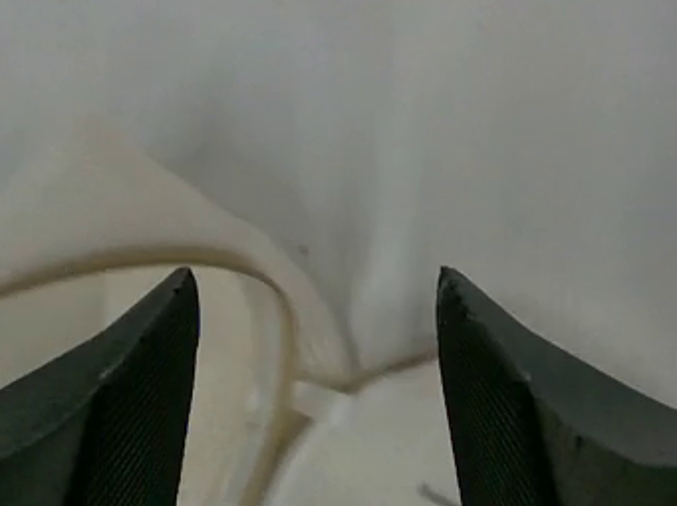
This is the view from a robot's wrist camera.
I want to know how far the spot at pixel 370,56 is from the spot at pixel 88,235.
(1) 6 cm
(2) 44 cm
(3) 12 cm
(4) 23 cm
(3) 12 cm
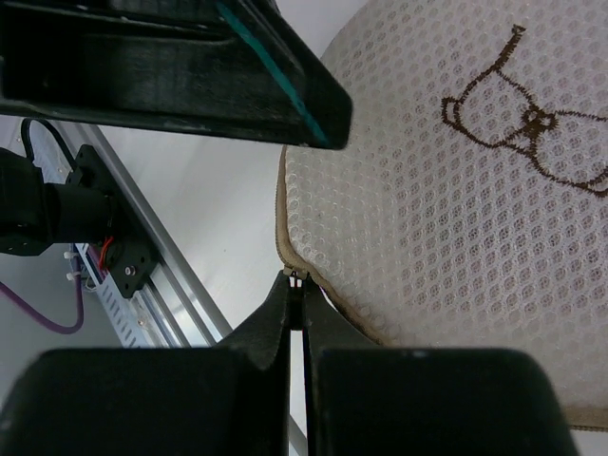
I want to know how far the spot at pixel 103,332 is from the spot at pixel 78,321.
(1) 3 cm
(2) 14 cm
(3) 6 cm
(1) 3 cm
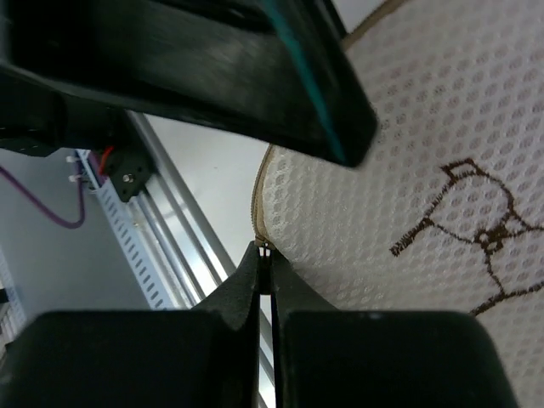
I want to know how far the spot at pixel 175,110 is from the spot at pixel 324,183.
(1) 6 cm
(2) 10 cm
(1) 6 cm
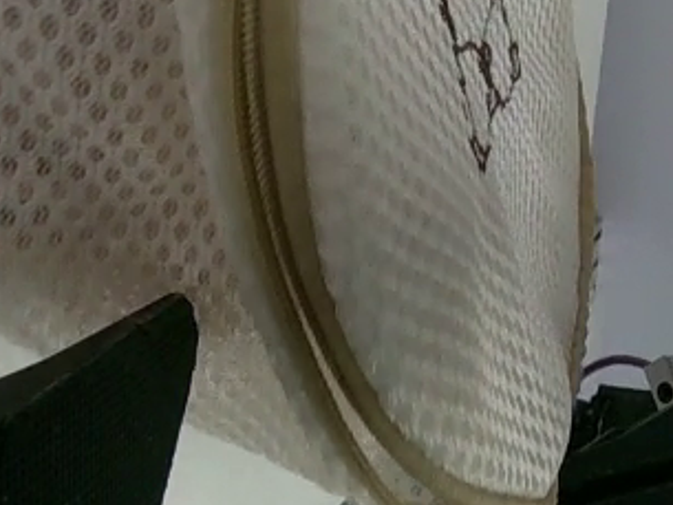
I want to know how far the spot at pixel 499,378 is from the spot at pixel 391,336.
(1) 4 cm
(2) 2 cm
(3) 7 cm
(1) 4 cm
